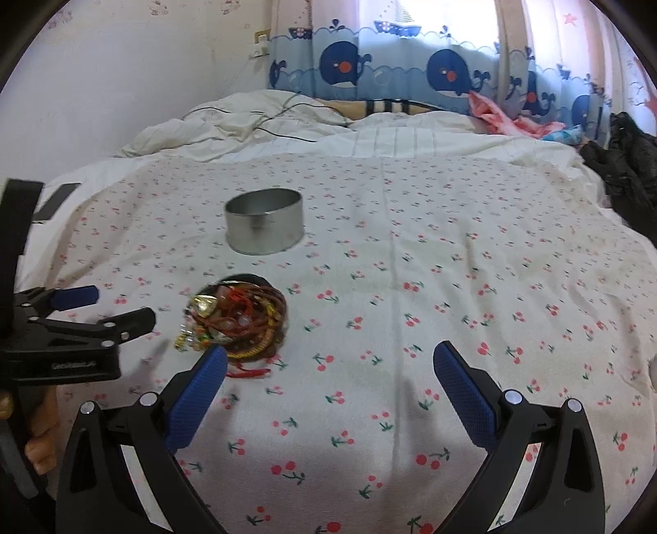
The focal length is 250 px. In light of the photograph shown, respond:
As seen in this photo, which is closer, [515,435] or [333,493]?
[515,435]

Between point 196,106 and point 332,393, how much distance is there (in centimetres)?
112.9

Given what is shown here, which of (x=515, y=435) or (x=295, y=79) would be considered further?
(x=295, y=79)

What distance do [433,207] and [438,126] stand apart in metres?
0.672

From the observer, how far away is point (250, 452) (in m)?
0.112

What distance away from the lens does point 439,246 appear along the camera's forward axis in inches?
10.25

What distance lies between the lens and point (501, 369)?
0.460 ft

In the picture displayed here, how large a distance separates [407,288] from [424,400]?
0.371ft

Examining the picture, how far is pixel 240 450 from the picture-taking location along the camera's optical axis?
0.112 m

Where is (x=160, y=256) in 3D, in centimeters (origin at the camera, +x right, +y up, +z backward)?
(-24.2, 2.8, -30.1)

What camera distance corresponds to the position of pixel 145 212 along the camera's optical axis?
409 millimetres

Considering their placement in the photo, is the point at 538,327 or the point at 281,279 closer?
the point at 538,327

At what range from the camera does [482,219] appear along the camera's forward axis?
0.288m

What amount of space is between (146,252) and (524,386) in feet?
1.537

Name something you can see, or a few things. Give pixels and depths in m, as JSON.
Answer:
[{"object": "whale-print curtain", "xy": [411, 70], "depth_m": 0.767}, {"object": "tin", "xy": [265, 220], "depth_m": 0.259}]

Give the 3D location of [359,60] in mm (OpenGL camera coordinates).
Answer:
(124, 908, -775)

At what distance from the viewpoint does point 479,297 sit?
20.2 cm

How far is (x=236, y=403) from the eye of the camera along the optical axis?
0.141 metres
